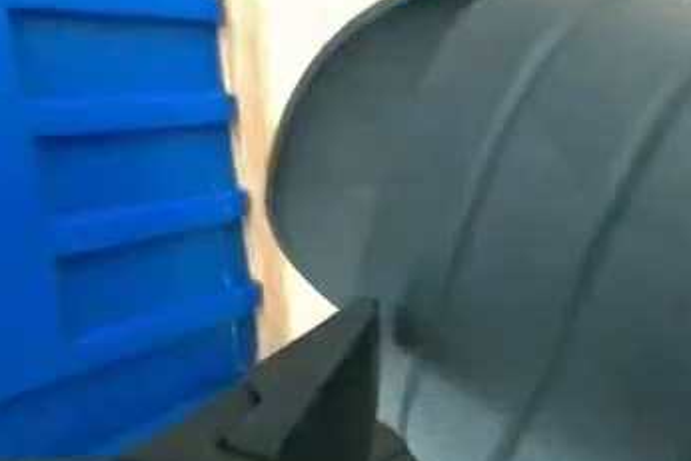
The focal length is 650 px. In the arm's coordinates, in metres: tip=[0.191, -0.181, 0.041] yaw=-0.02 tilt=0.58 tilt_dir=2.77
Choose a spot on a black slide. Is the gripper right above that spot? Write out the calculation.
Black slide: at (602, 208)
Where the gripper would land: (504, 326)
Gap right in the picture ≈ 0.022 m
Gap up in the picture ≈ 0.023 m
Picture right, in the arm's axes = (cos(yaw), sin(yaw)) = (cos(-0.02), sin(-0.02)) = (1.000, -0.020)
Picture up, in the arm's axes = (-sin(yaw), cos(yaw)) = (0.020, 1.000)
Move = gap right * picture right + gap up * picture up = 0.022 * (1.000, -0.020) + 0.023 * (0.020, 1.000) = (0.022, 0.023) m
Goal = tip + move = (0.191, -0.181) + (0.022, 0.023) = (0.213, -0.158) m
Distance to move = sqrt(0.022^2 + 0.023^2) = 0.032 m
Lined up (within 0.02 m)? 0.032 >= 0.02, so no
